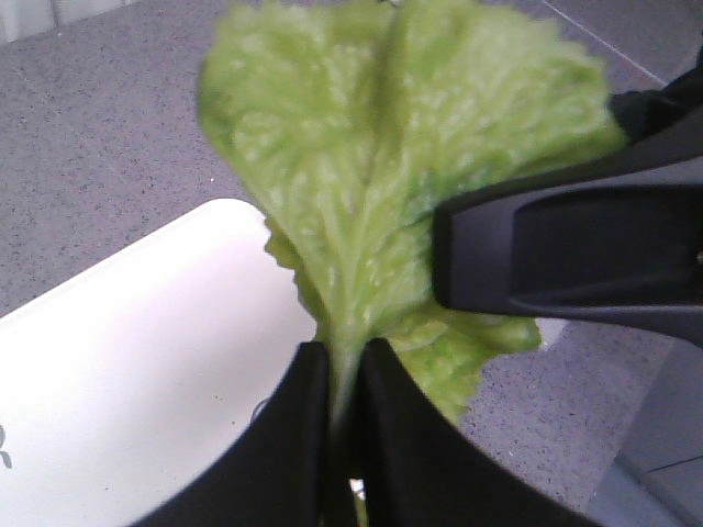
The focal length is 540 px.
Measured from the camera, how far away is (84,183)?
458 millimetres

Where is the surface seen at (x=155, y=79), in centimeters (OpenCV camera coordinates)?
(-18.4, -16.2, 54.9)

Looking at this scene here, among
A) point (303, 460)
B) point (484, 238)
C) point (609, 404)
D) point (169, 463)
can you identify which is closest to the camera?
point (303, 460)

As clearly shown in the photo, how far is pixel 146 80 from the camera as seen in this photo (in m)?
0.55

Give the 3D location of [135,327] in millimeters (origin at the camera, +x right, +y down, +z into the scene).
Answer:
(-147, 63, 394)

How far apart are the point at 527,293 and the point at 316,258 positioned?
0.04 meters

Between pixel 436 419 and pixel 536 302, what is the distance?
4.2 cm

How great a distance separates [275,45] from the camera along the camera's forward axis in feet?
0.39

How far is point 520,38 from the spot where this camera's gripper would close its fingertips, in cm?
8.6

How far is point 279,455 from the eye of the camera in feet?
0.24

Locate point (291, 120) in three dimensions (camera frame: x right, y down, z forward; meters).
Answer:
(-0.010, -0.026, 0.117)

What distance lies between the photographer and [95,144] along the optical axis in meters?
0.48

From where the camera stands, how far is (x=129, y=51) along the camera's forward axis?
563 millimetres

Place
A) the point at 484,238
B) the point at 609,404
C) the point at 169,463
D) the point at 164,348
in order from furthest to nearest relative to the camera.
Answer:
1. the point at 609,404
2. the point at 164,348
3. the point at 169,463
4. the point at 484,238

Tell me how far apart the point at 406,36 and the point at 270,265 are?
34.4 centimetres

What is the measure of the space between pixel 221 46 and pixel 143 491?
0.32m

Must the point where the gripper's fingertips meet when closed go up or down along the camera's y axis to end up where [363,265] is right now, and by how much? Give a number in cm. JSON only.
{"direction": "up", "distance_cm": 2.5}

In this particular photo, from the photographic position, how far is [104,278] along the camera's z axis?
406 mm

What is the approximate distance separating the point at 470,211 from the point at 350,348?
0.04 m

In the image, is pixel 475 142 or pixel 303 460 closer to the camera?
pixel 303 460

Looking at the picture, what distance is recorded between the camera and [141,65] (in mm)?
556

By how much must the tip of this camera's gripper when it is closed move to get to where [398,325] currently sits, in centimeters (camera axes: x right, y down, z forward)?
(1.3, -1.1, 0.0)

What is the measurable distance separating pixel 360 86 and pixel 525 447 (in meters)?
0.38

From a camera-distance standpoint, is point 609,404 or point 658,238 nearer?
point 658,238

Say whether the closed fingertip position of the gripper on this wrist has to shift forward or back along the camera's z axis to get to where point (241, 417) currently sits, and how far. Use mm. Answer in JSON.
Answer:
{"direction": "forward", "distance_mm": 258}

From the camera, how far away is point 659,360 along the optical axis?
501mm

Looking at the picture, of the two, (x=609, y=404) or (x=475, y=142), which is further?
(x=609, y=404)
